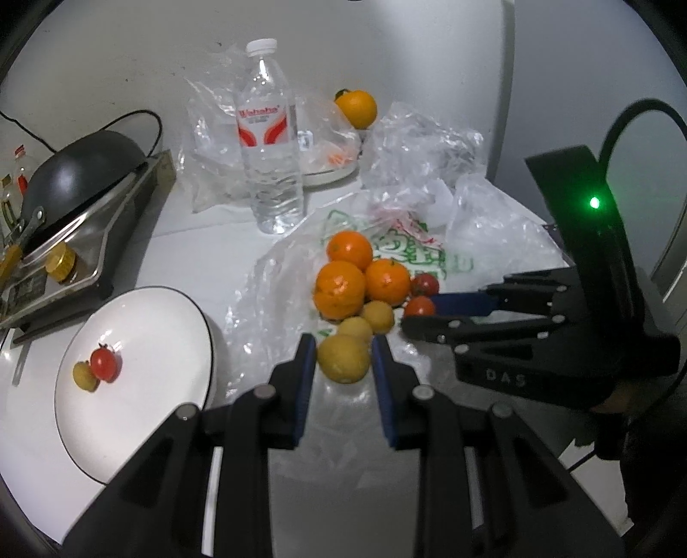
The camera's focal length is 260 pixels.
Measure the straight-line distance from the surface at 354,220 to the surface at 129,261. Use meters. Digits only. 0.308
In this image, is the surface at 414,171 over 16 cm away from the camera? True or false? True.
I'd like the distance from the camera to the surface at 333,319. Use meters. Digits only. 0.199
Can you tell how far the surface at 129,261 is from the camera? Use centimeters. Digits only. 27.5
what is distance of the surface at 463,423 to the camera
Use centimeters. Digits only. 6.5
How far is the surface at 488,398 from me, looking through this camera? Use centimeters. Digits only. 15.5
